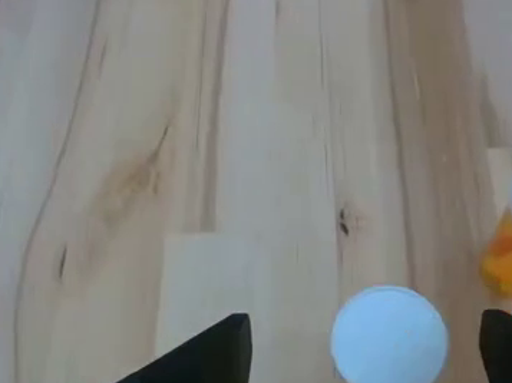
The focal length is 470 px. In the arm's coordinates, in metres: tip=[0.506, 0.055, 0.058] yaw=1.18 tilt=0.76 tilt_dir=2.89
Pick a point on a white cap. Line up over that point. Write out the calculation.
White cap: pixel (390, 340)
Going straight down, the gripper lands at: (362, 332)
Error right in the picture ≈ 0.007 m
Error up in the picture ≈ -0.003 m
Picture right, in the arm's axes = (cos(yaw), sin(yaw)) = (cos(1.18), sin(1.18)) = (0.381, 0.925)
Picture up, in the arm's axes = (-sin(yaw), cos(yaw)) = (-0.925, 0.381)
Move = error right * picture right + error up * picture up = 0.007 * (0.381, 0.925) + (-0.003) * (-0.925, 0.381) = (0.005, 0.005) m
Target = tip + move = (0.506, 0.055) + (0.005, 0.005) = (0.511, 0.060) m
Distance to move = sqrt(0.005^2 + 0.005^2) = 0.007 m
Lined up to begin with (within 0.02 m)? 0.007 < 0.02, so yes
